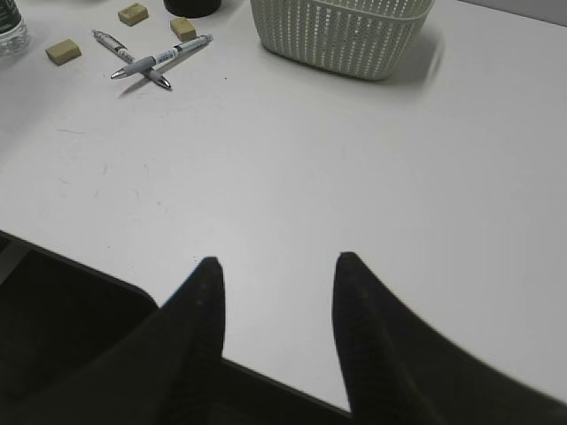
Operator: How much approach distance remains between the fingertips and the basket at <341, 32>?
Robot: 402 mm.
Operator: Up or down, going by the wrist camera, to point the end effector at the basket at <341, 32>?
Robot: Up.
Operator: left or right of the jaws: the crossed pens at <151, 63>
Robot: Left.
